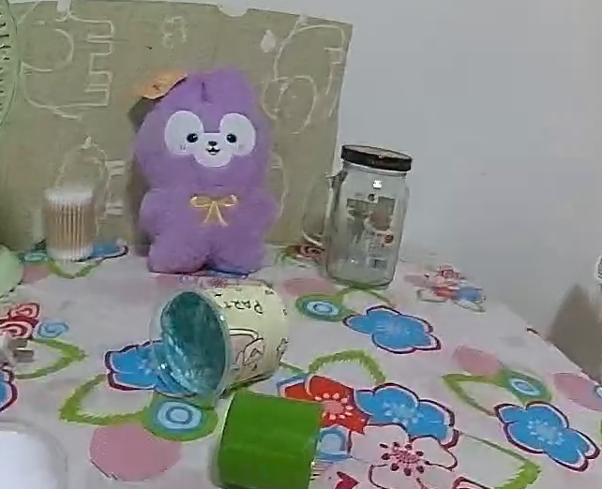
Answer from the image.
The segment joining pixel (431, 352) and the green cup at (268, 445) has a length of 249 mm.
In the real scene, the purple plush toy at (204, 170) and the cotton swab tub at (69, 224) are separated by 157 mm, point to point.
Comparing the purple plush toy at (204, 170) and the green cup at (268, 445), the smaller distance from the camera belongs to the green cup.
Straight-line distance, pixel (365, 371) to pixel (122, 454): 202 mm.
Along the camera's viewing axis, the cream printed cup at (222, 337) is 346 mm out.
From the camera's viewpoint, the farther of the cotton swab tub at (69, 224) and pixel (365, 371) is the cotton swab tub at (69, 224).
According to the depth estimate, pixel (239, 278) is 592 mm from the camera.
